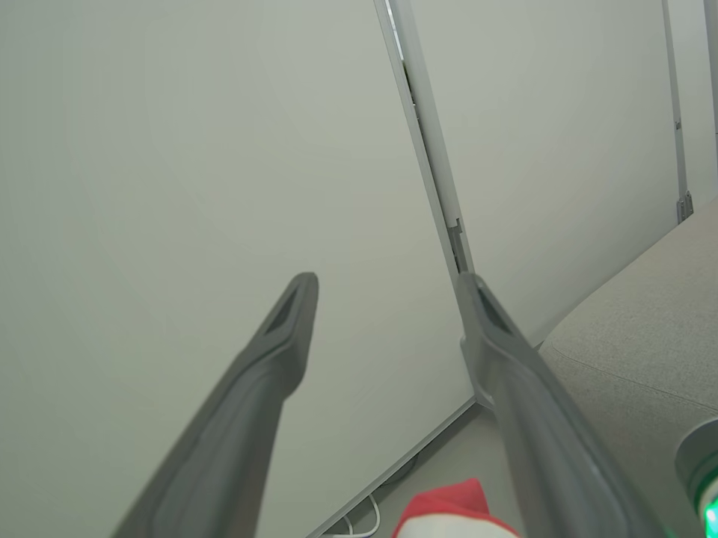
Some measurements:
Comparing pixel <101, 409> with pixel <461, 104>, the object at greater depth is pixel <461, 104>.
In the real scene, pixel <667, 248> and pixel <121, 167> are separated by 93 cm, point to point.
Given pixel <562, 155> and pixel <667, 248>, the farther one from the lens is pixel <562, 155>.
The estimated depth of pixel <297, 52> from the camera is 59 cm.
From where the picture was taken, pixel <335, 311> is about 68 cm away.
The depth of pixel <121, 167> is 52 cm.
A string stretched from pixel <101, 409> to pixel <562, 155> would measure 110 cm.
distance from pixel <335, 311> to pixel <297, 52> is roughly 45 cm
